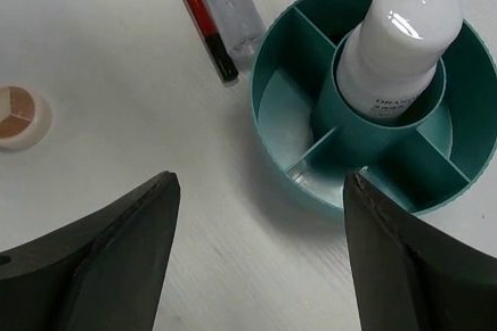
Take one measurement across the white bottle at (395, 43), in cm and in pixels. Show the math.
True size: about 3.7 cm
Opposite edges: (361, 22), (435, 68)
Apparent size = sqrt((435 - 361)^2 + (68 - 22)^2) = 87 px
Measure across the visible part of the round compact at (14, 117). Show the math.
True size: about 4.7 cm
Opposite edges: (14, 87), (14, 149)
Apparent size = 149 - 87 = 62 px
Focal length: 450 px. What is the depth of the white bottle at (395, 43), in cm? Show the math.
Depth = focal length * true size / apparent size = 450 * 3.7 / 87 = 19.1 cm
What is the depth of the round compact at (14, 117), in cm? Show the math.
Depth = focal length * true size / apparent size = 450 * 4.7 / 62 = 34.1 cm
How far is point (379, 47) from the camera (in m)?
0.180
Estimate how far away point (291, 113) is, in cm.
33.3
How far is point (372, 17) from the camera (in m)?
0.177
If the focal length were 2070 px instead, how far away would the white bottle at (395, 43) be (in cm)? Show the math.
Depth = focal length * true size / apparent size = 2070 * 3.7 / 87 = 88.0 cm
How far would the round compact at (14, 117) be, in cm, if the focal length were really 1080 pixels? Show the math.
Depth = focal length * true size / apparent size = 1080 * 4.7 / 62 = 81.9 cm
